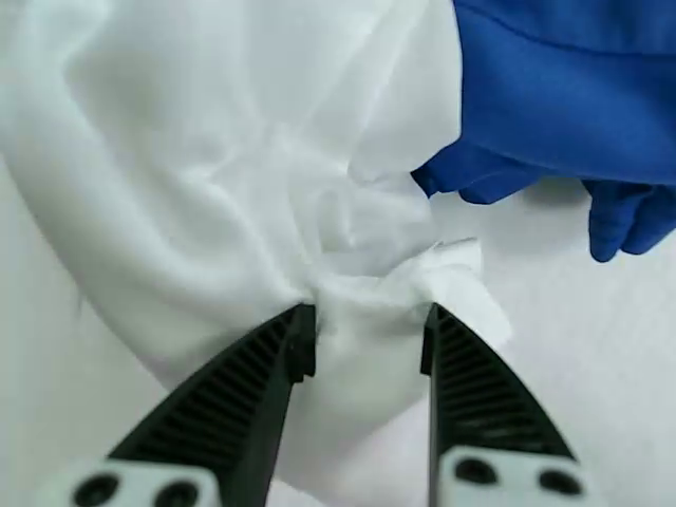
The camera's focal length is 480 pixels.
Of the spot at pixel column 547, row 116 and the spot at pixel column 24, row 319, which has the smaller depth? the spot at pixel column 547, row 116
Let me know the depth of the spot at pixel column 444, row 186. Somewhere near 14.1 cm.
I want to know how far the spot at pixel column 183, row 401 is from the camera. Estimated at 10.8 cm.
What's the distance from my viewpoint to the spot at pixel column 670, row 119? Estimated at 10.1 cm.
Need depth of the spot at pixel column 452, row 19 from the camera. The camera is 10.1 cm from the spot at pixel column 452, row 19.
